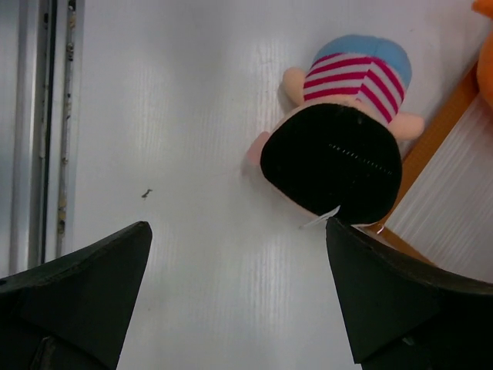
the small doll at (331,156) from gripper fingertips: 10 cm.
